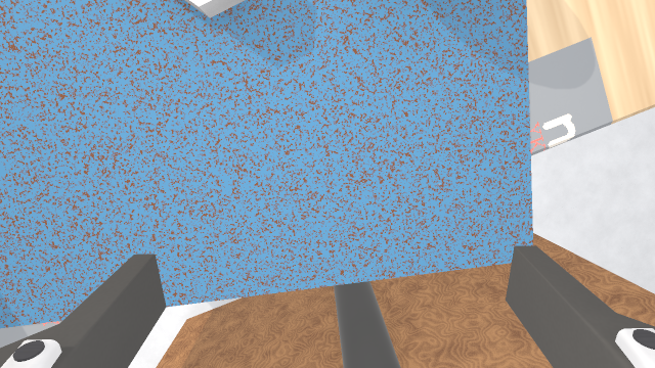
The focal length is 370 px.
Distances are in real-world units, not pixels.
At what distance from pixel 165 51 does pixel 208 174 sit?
5.9 centimetres

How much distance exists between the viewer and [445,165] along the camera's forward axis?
0.606 feet

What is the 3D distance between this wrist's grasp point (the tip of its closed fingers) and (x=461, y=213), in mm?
106

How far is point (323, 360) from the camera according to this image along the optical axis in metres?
0.665

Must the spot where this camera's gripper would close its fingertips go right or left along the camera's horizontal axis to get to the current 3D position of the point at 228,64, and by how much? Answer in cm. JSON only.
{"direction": "left", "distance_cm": 4.8}

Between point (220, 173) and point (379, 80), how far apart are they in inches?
3.48

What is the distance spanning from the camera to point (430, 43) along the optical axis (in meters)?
0.175

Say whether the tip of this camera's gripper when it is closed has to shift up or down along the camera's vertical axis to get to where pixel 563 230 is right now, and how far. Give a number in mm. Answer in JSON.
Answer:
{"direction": "down", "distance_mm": 110}

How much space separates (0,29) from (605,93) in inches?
11.16

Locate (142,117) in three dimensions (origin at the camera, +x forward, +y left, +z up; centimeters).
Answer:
(17.6, 8.7, 3.2)

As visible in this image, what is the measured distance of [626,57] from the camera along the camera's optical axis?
180mm

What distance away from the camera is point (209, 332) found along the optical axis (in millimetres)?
956

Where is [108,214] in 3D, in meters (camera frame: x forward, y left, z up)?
(0.183, 0.107, -0.015)

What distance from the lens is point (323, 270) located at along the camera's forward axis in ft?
0.628

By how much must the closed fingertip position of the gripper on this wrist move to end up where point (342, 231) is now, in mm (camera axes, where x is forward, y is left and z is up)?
(81, -6, 3)

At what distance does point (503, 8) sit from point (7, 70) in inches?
9.03

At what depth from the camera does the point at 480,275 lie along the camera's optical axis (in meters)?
0.731

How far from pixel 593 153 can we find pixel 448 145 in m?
1.130

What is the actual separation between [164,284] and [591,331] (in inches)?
7.06

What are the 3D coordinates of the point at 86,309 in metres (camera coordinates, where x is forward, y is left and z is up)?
(0.082, 0.053, -0.028)

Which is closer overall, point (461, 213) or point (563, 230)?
point (461, 213)

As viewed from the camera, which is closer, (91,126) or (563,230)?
(91,126)

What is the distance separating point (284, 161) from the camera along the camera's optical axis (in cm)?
18.2

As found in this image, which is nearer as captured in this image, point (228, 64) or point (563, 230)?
point (228, 64)

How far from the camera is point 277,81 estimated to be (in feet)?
0.575
